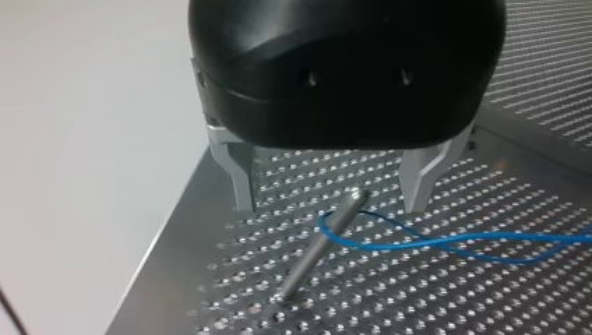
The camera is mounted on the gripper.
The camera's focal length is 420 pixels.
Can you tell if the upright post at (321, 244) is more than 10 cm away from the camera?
yep
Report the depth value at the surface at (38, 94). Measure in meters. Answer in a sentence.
The range from the camera to the surface at (38, 94) is 0.386 m.
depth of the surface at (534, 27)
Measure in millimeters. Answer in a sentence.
The surface at (534, 27) sits 798 mm from the camera.
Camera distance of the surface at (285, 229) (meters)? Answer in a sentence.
The camera sees the surface at (285, 229) at a depth of 0.386 m.
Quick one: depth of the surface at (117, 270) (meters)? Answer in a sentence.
The surface at (117, 270) appears at a camera distance of 0.322 m.
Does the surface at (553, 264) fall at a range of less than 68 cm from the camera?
yep
